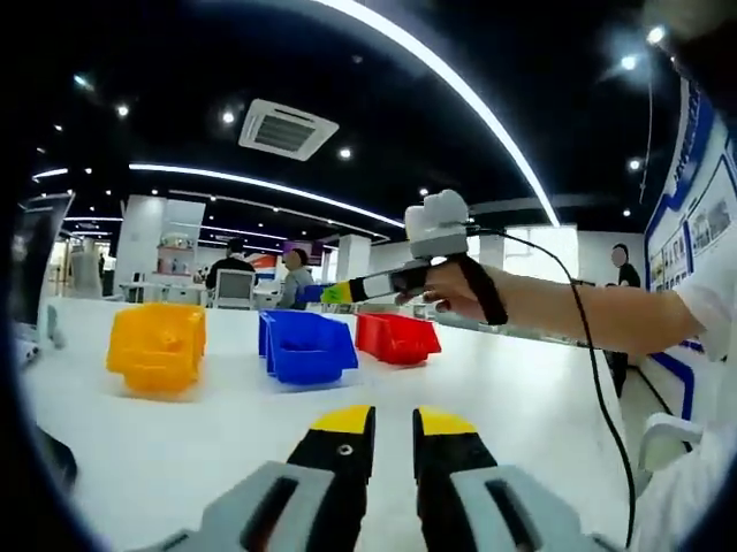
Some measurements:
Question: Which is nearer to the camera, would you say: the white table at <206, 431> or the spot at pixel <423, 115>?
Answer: The white table at <206, 431>

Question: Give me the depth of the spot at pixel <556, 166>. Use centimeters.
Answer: 234.9 centimeters

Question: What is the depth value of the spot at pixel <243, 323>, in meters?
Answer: 0.631 meters

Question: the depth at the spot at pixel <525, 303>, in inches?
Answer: 8.9 inches

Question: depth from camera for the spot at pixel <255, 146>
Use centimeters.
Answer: 213.0 centimeters

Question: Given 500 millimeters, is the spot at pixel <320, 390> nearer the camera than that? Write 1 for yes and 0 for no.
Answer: 1

